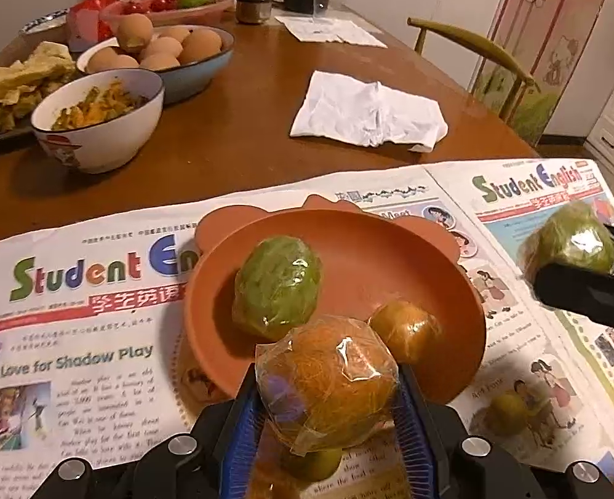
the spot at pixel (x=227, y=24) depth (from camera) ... 0.60 meters
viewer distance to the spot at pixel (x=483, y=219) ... 0.29 meters
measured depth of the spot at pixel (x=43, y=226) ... 0.23 meters
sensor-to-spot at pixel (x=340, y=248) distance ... 0.23 meters
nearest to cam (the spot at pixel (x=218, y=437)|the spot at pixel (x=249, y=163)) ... The spot at pixel (x=218, y=437)
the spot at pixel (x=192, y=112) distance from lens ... 0.36 meters
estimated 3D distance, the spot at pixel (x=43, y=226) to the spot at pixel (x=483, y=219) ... 0.35 meters
